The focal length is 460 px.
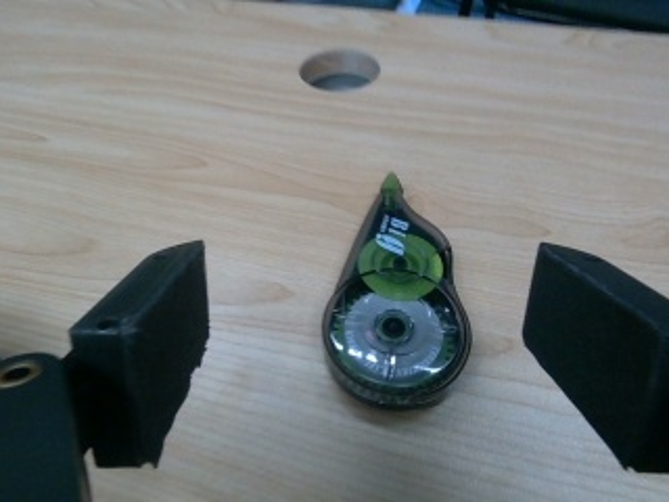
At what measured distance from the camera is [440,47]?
0.295 m

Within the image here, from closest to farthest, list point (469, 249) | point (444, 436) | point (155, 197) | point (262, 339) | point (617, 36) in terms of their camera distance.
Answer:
1. point (444, 436)
2. point (262, 339)
3. point (469, 249)
4. point (155, 197)
5. point (617, 36)

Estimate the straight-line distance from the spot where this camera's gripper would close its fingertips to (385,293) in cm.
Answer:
5.0

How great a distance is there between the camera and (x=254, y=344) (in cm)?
16.5

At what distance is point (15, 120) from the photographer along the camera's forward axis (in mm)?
259

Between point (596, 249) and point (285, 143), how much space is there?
15.2 cm

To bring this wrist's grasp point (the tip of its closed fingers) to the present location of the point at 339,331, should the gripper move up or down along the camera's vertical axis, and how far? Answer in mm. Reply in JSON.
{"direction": "down", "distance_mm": 21}

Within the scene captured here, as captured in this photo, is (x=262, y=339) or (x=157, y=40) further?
(x=157, y=40)

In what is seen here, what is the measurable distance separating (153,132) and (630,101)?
262 millimetres

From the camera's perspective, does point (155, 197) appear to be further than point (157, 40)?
No

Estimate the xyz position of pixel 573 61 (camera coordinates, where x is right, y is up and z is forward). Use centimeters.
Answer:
(14.5, 11.5, 27.8)

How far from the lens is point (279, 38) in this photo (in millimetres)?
309

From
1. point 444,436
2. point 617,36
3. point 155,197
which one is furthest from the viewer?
point 617,36

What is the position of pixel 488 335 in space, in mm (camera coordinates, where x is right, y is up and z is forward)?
(55, -30, 165)

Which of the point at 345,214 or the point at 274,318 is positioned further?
the point at 345,214

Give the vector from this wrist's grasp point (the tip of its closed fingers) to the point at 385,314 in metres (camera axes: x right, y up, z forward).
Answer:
(0.012, -0.015, 0.042)

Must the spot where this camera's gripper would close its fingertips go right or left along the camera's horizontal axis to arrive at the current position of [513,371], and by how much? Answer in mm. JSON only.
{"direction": "right", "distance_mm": 55}

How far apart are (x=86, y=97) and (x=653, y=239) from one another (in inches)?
12.09

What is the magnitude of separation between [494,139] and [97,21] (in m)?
0.304

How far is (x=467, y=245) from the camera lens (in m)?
0.191

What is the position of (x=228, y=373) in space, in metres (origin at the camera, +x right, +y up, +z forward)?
(-0.037, -0.043, 0.158)

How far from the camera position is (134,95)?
272 millimetres

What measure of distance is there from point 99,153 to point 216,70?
3.71 inches

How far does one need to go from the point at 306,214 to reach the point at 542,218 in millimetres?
103

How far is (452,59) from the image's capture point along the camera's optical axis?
0.284 meters

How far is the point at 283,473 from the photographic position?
13.7 centimetres

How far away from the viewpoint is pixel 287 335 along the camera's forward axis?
16.6 centimetres
